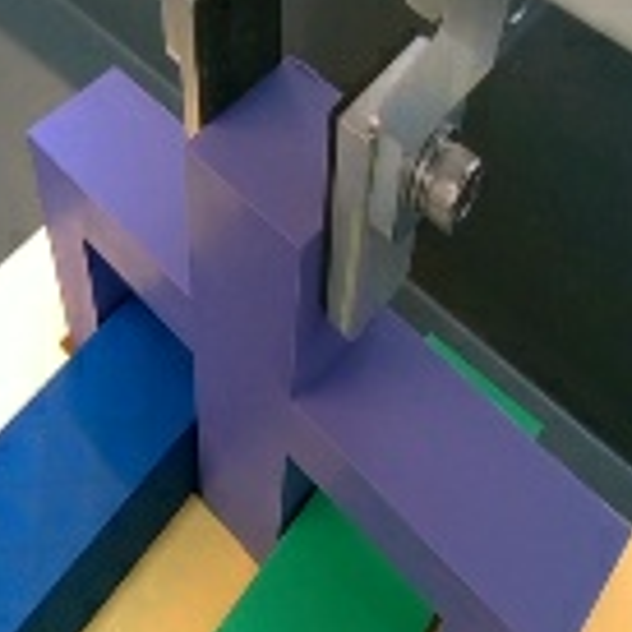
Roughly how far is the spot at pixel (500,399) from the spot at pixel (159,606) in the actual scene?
0.104 m.

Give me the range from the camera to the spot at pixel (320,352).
0.159 m.

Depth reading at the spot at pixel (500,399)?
0.204 m.

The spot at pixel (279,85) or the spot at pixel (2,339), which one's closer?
The spot at pixel (279,85).

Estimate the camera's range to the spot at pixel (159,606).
0.193 m.

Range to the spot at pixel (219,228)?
0.150 m.

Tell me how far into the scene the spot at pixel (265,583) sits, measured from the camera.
0.169 m.

